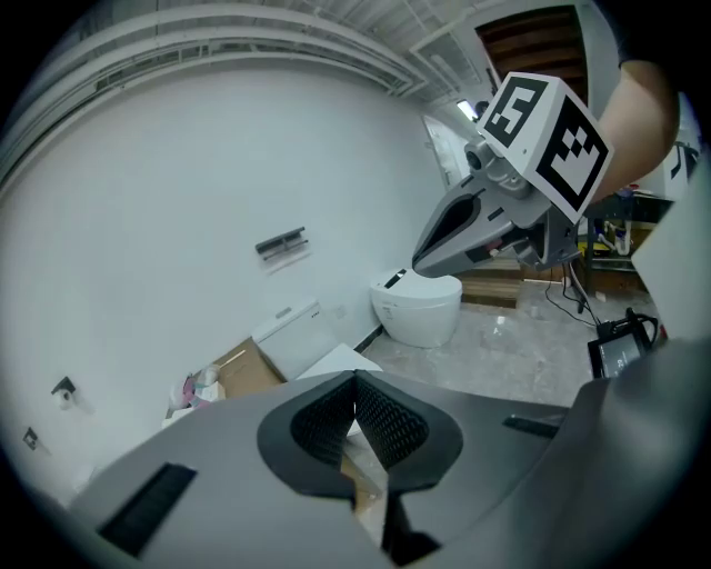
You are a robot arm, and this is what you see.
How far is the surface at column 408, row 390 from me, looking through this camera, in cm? Around 8cm
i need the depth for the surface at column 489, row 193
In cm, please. Around 11cm
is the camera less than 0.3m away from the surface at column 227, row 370 No
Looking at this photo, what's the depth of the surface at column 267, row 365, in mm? Around 697mm
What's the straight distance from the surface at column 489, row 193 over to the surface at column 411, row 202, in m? Around 1.92m
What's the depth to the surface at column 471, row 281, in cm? Around 155cm
